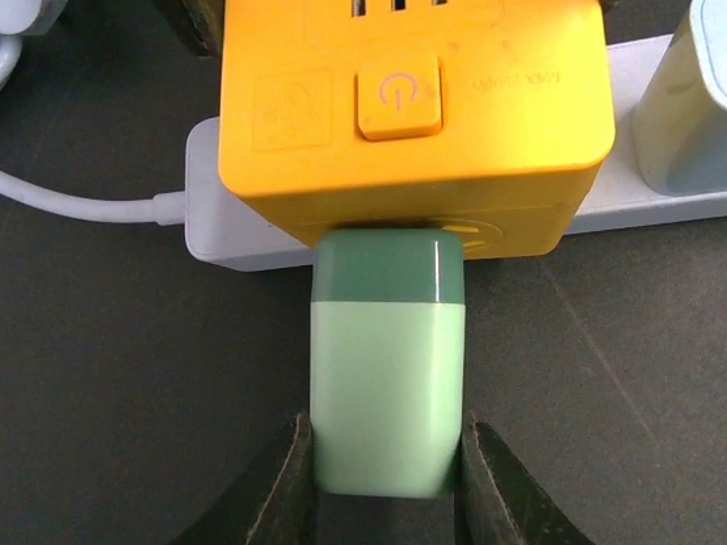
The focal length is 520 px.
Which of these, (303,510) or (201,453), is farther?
(201,453)

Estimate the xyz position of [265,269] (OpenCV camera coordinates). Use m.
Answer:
(-0.030, -0.001, 0.158)

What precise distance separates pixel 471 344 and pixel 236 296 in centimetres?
7.6

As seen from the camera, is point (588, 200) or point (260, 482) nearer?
point (260, 482)

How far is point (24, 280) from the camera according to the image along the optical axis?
19.1 cm

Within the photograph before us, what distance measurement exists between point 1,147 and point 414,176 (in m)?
0.206

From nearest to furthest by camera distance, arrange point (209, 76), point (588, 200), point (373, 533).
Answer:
point (588, 200)
point (373, 533)
point (209, 76)

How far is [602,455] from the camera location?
133mm

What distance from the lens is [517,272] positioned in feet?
0.486

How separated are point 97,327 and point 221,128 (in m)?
0.128

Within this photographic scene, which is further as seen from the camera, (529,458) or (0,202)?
(0,202)

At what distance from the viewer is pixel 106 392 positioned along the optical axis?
173 millimetres

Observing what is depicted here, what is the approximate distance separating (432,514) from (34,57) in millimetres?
230

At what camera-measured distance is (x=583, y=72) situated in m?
0.069

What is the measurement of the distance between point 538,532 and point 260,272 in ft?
0.411

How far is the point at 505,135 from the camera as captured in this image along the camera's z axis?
0.069 metres

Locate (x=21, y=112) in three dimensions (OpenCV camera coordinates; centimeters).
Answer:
(-13.7, -6.4, 21.0)

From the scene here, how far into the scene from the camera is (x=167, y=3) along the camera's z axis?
0.078 meters

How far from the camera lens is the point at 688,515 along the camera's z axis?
4.91 inches

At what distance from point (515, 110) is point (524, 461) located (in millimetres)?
102

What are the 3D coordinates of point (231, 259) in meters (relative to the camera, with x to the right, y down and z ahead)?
(-0.036, -0.004, 0.141)

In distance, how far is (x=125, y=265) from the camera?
18.2 centimetres

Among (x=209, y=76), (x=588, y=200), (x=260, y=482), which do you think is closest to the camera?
(x=260, y=482)
